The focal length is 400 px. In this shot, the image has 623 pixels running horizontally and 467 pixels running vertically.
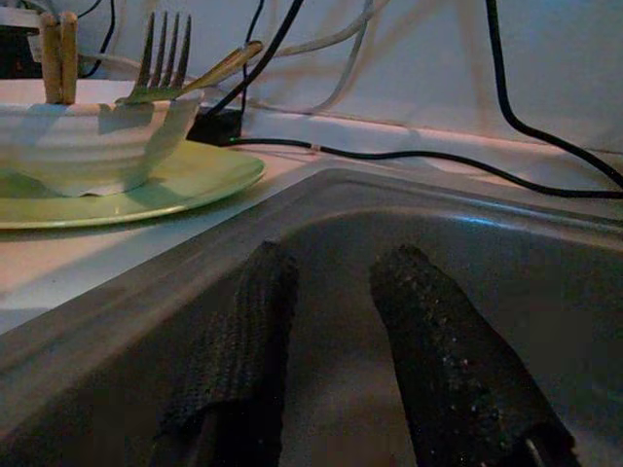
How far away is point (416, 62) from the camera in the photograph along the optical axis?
0.349 meters

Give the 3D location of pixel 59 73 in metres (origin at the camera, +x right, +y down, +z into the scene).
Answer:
(-0.113, -0.071, 0.177)

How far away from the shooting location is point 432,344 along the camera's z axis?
0.227ft

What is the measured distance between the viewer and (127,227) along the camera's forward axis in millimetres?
234

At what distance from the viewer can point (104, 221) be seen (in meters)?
0.215

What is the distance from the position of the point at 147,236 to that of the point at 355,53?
26.2 cm

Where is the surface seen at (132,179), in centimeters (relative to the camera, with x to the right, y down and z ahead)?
(-12.0, -3.4, 26.4)

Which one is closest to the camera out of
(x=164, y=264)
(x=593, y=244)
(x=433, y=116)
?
(x=164, y=264)

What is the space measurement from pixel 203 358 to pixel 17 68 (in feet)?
1.880

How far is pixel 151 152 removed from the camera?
0.250m

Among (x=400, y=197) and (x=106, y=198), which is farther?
(x=400, y=197)

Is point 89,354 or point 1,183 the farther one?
point 1,183

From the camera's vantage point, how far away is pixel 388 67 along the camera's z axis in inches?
14.24

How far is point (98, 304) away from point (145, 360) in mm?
33

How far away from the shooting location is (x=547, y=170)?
321 millimetres

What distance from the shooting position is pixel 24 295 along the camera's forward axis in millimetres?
169

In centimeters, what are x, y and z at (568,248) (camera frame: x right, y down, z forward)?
(17.4, 1.3, 26.2)

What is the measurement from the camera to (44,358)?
0.134m

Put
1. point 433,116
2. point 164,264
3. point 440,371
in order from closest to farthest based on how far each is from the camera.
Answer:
point 440,371
point 164,264
point 433,116

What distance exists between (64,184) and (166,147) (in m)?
0.068

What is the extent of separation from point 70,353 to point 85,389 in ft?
0.048

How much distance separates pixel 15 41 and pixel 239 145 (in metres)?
0.315

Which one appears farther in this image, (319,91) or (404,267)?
(319,91)
